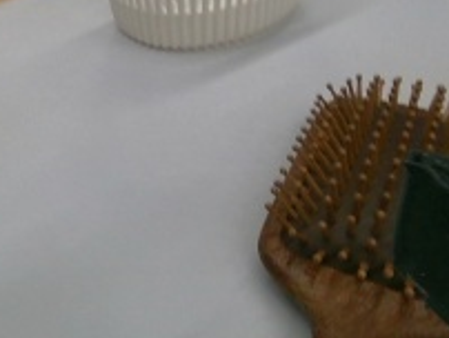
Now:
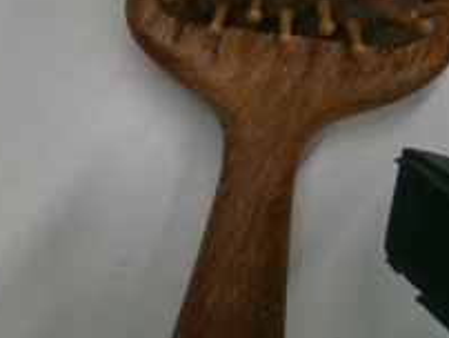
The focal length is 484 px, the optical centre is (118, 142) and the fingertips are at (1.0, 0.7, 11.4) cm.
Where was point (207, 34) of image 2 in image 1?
[310, 265]
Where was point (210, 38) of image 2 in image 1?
[311, 268]
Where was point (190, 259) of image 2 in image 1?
out of view
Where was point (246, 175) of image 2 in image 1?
out of view
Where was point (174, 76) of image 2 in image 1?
[283, 287]
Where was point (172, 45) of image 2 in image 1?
[285, 267]
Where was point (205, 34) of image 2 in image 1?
[308, 266]
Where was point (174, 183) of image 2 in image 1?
out of view
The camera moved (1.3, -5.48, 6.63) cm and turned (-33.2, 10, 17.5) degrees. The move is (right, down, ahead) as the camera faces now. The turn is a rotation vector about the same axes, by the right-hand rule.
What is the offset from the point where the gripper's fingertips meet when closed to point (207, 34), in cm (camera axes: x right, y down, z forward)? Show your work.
Match in image 1: (310, 265)
Lens distortion: small
With the camera's turn undone = (310, 265) rotated by (33.2, -10, -17.5) degrees = (208, -72)
Disparity in y = -72 − 34 = -106 px
Pixels from centre = -72 − 142 = -214 px
Depth = (focal length × move down − pixels from centre × move ahead) ÷ disparity = (484 × (-5.48) − (-214) × 6.63) ÷ (-106) = (-2652.32 − (-1418.82)) ÷ (-106) = -1233.5 ÷ (-106) = 11.6 cm
Right of the camera = (x − centre x) × depth ÷ focal length = (207 − 118) × 11.6 ÷ 484 = 2.1 cm
Down from the camera = (y − centre y) × depth ÷ focal length = (34 − 142) × 11.6 ÷ 484 = -2.6 cm
From the fingertips = (right, down, depth) − fingertips = (2.1, -2.6, 11.6) − (1.0, 0.7, 11.4) = (1.1, -3.3, 0.2) cm
Is that point where the fingertips would close? no
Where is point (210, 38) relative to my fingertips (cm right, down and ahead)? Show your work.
Match in image 1: (311, 268)
Lens distortion: small
With the camera's turn undone = (311, 268) rotated by (33.2, -10, -17.5) degrees = (210, -69)
Disparity in y = -69 − 38 = -107 px
Pixels from centre = -69 − 142 = -211 px
Depth = (focal length × move down − pixels from centre × move ahead) ÷ disparity = (484 × (-5.48) − (-211) × 6.63) ÷ (-107) = (-2652.32 − (-1398.93)) ÷ (-107) = -1253.39 ÷ (-107) = 11.7 cm
Right of the camera = (x − centre x) × depth ÷ focal length = (210 − 118) × 11.7 ÷ 484 = 2.2 cm
Down from the camera = (y − centre y) × depth ÷ focal length = (38 − 142) × 11.7 ÷ 484 = -2.5 cm
From the fingertips = (right, down, depth) − fingertips = (2.2, -2.5, 11.7) − (1.0, 0.7, 11.4) = (1.2, -3.2, 0.3) cm
Is that point where the fingertips would close? no
